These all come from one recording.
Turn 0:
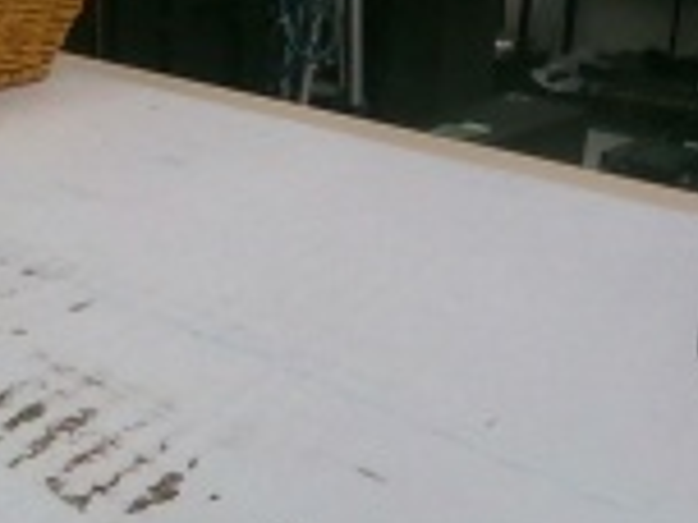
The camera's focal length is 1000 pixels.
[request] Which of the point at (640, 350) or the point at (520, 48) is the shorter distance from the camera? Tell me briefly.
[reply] The point at (640, 350), it seems.
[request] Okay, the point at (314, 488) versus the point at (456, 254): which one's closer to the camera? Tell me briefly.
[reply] It's the point at (314, 488).
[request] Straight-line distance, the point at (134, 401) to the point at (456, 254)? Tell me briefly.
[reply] Around 14.3 centimeters.
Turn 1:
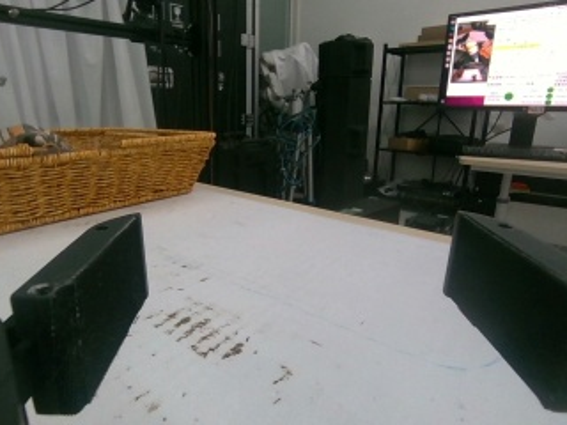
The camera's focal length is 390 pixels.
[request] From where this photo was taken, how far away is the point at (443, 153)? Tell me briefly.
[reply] 275.6 centimeters from the camera.
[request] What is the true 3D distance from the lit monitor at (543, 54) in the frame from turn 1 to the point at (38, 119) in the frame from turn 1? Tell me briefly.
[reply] Around 198.6 centimeters, point to point.
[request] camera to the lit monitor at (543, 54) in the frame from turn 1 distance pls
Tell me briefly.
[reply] The lit monitor at (543, 54) in the frame from turn 1 sits about 133.9 centimeters away.
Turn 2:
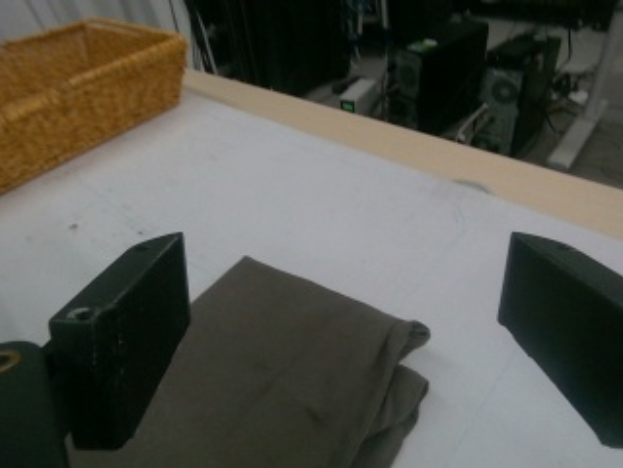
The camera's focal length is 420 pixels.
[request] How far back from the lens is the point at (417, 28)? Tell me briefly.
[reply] It's about 222.6 centimeters away.
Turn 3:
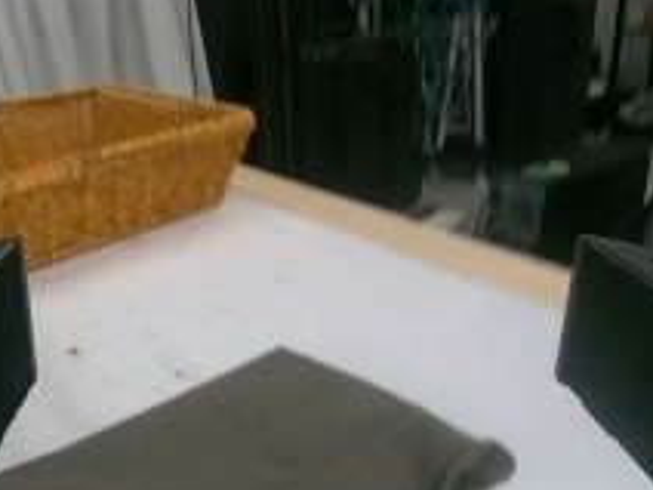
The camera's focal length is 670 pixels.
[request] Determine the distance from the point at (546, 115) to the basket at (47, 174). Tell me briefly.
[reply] Somewhere around 217.9 centimeters.
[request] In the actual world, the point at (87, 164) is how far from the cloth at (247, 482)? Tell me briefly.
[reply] Around 29.3 centimeters.
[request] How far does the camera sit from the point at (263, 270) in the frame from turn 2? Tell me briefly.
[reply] It's about 32.3 centimeters away.
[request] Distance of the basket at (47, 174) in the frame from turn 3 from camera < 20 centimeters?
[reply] nope
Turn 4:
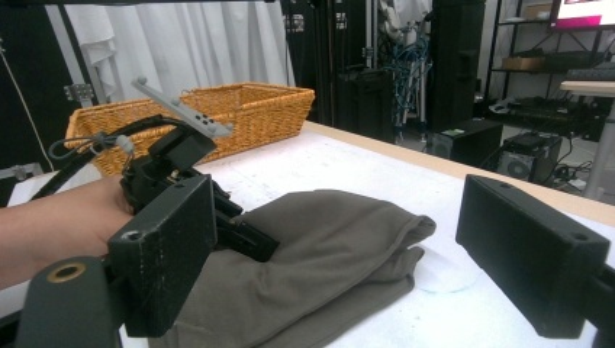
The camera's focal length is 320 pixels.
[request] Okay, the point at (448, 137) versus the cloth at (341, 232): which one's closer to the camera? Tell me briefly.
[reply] Pretty sure it's the cloth at (341, 232).
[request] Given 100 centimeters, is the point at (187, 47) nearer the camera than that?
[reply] nope
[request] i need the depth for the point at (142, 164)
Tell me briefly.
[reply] Maybe 24.9 centimeters.
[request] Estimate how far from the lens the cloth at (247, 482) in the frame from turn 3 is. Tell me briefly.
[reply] It's 30.6 centimeters away.
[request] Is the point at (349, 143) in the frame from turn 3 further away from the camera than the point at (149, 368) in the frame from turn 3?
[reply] yep
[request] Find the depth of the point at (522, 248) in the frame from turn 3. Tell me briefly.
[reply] 168.2 centimeters.
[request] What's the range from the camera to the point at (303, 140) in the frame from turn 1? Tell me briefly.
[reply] 247.7 centimeters.
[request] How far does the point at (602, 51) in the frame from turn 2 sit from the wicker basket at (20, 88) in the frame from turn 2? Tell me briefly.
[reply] approx 163.3 centimeters
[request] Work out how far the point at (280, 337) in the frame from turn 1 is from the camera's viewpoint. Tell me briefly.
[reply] Close to 23.1 centimeters.
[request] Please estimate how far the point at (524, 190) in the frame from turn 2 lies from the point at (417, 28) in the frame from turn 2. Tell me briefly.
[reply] About 215.3 centimeters, straight-line.
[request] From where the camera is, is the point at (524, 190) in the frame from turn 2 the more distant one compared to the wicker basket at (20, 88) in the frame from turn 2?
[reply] nope
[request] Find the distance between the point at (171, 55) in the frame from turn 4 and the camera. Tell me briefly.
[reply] The camera is 175.8 centimeters from the point at (171, 55) in the frame from turn 4.
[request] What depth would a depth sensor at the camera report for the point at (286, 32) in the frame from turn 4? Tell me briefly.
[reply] About 204.9 centimeters.
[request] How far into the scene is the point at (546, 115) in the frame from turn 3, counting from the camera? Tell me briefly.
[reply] Estimated at 239.9 centimeters.
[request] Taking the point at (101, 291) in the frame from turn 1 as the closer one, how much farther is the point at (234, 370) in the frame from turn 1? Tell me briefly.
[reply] 12.6 centimeters farther.
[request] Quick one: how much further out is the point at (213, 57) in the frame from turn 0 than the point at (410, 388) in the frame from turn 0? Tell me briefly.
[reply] Approximately 184.9 centimeters.
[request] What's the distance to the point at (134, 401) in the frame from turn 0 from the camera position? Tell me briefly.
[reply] That's 25.4 centimeters.
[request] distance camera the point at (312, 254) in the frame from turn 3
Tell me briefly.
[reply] 52.7 centimeters or so.
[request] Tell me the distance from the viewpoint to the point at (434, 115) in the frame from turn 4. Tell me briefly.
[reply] Around 237.8 centimeters.
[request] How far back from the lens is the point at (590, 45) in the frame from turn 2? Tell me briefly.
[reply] Maybe 212.3 centimeters.
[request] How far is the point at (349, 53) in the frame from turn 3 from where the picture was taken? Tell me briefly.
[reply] It's 203.4 centimeters away.
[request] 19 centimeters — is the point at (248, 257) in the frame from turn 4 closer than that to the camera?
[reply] nope
